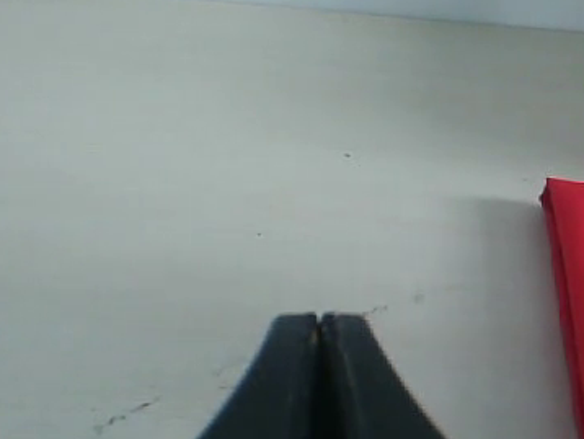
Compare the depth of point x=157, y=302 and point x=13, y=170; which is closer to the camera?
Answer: Point x=157, y=302.
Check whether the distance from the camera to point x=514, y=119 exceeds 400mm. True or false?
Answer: True.
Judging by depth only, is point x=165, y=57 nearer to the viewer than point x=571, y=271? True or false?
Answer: False.
